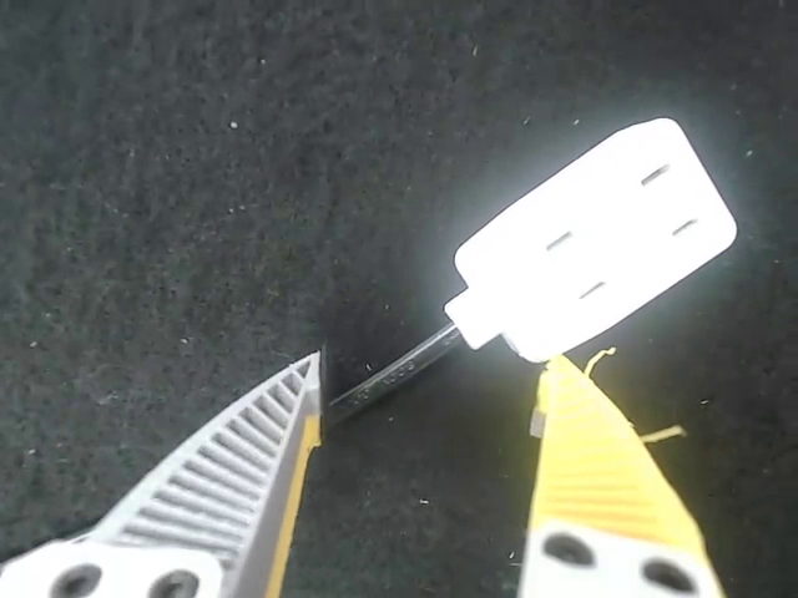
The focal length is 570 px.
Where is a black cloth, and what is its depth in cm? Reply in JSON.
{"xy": [245, 183], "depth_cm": 12.4}
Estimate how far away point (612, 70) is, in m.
0.127
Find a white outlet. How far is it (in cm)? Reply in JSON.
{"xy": [632, 217], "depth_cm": 10.6}
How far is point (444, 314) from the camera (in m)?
0.131
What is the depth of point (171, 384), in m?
0.129
